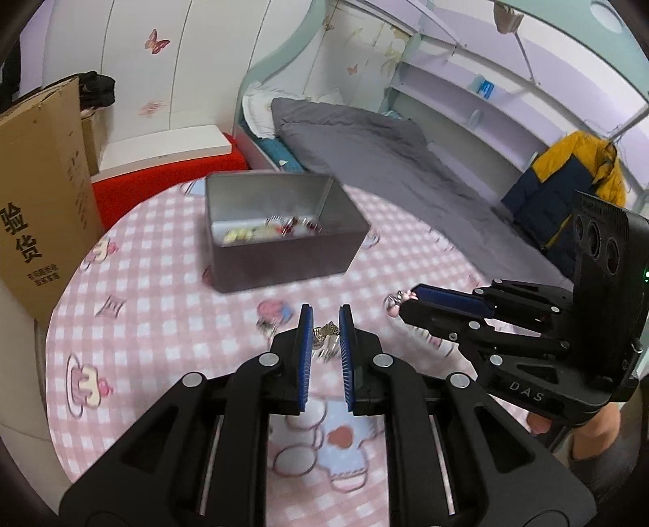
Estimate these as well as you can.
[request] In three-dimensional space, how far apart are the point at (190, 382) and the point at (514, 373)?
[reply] 12.7 cm
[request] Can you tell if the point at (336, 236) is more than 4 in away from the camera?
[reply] yes
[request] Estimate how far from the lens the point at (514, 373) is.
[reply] 7.7 cm
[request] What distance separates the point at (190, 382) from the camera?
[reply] 6.1 cm
